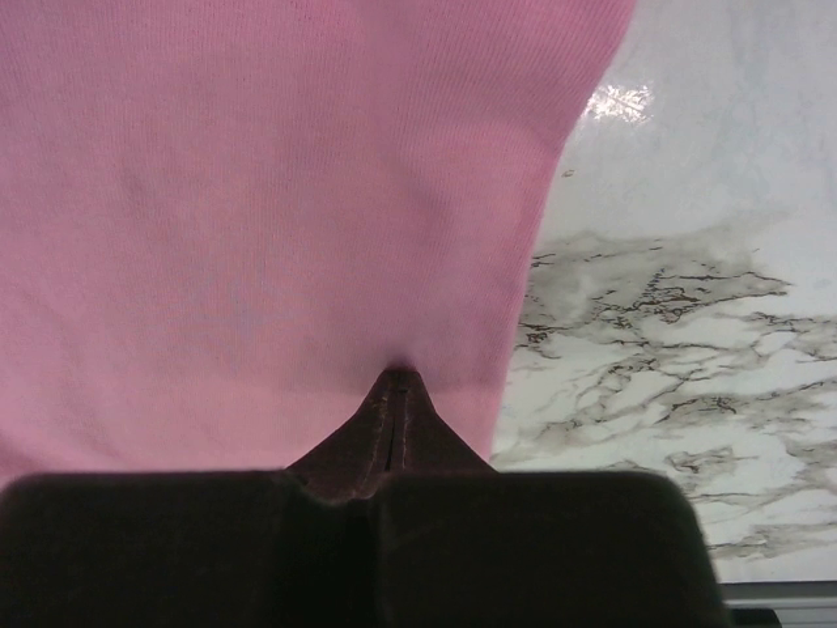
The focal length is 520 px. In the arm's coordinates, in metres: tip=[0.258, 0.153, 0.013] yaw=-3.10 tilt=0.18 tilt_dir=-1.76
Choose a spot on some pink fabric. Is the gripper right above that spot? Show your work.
Pink fabric: pixel (268, 202)
Where the gripper would land: (400, 380)
Gap right in the picture ≈ -0.027 m
Gap up in the picture ≈ 0.059 m
Picture right, in the arm's axes = (cos(yaw), sin(yaw)) = (cos(-3.10), sin(-3.10)) = (-0.999, -0.042)
Picture up, in the arm's axes = (-sin(yaw), cos(yaw)) = (0.042, -0.999)
Move = gap right × picture right + gap up × picture up = -0.027 × (-0.999, -0.042) + 0.059 × (0.042, -0.999) = (0.029, -0.058) m
Target = tip + move = (0.258, 0.153) + (0.029, -0.058) = (0.287, 0.095) m
Distance to move = √(0.029² + (-0.058)²) = 0.065 m
Lined up (within 0.02 m)? 0.065 ≥ 0.02, so no
